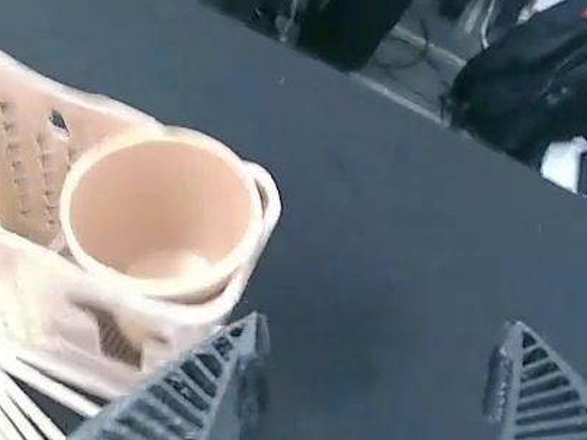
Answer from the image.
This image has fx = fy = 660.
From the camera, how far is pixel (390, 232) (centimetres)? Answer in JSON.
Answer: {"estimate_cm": 45}
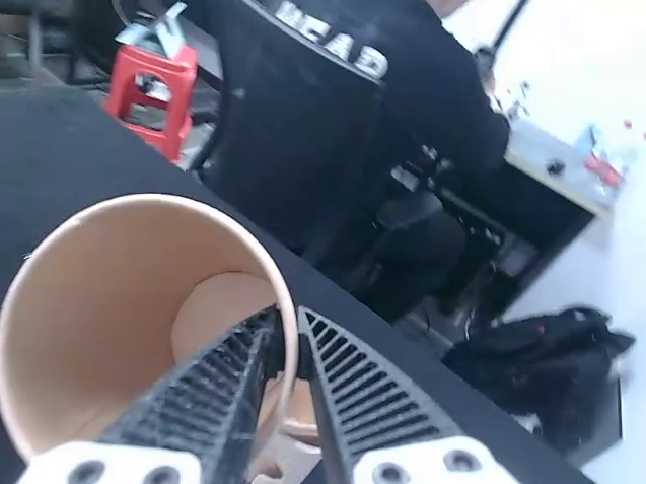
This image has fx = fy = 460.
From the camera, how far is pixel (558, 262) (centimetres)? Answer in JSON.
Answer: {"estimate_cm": 160}
